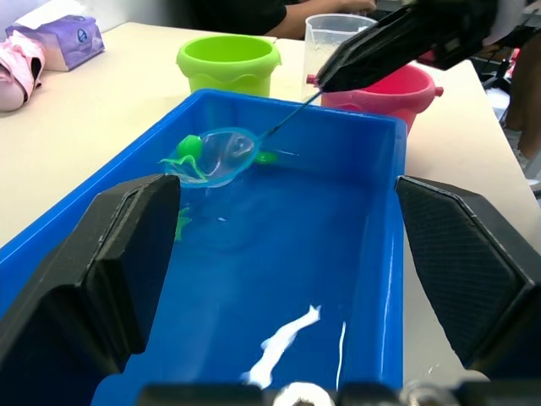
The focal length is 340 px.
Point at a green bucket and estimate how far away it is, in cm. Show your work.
Location: (230, 68)
Edges: (176, 60), (275, 67)
Size in the image = √((275 − 176)² + (67 − 60)²) = 99 px
Real size ≈ 11.0 cm
Distance from the camera = focal length × real size ÷ size in the image = 340 × 11.0 ÷ 99 = 37.8 cm
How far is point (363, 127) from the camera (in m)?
0.282
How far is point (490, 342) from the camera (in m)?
0.063
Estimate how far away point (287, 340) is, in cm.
20.5
